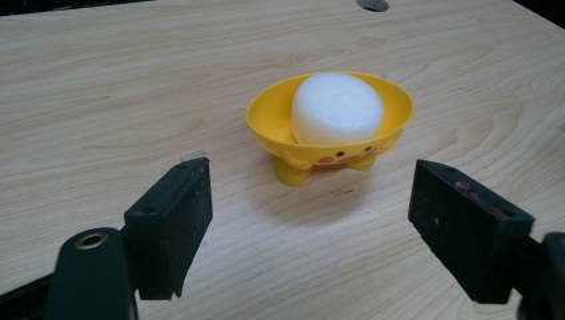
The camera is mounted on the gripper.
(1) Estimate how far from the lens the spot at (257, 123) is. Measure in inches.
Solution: I'd estimate 8.2 in.
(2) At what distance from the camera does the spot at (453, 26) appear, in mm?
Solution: Maybe 417 mm.
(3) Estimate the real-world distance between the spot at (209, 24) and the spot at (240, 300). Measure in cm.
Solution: Looks like 32.5 cm.
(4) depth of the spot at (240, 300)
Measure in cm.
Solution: Approximately 18.0 cm.
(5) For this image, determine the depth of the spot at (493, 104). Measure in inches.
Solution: 12.5 in, roughly.
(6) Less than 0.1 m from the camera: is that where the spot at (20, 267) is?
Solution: no
